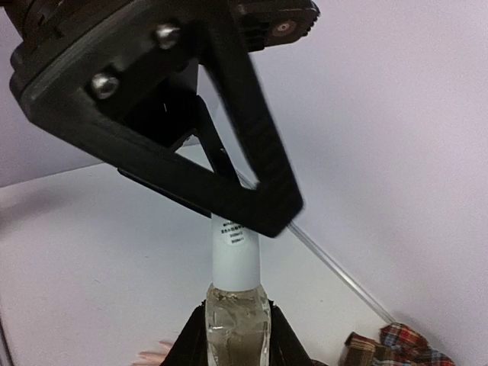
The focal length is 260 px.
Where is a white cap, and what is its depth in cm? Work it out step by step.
Position in the image: (236, 243)
Edges: (214, 253), (259, 252)
Span in the image = √((259 - 214)² + (253 - 252)²) = 45 px
True span ≈ 1.4 cm
Depth = focal length × true span / span in the image = 260 × 1.4 / 45 = 8.1 cm
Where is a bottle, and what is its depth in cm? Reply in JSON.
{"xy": [238, 310], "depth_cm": 7.5}
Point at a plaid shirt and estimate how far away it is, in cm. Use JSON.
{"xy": [404, 347], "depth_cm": 40.9}
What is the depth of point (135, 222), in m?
0.571
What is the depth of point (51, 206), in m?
0.515
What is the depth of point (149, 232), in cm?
56.1
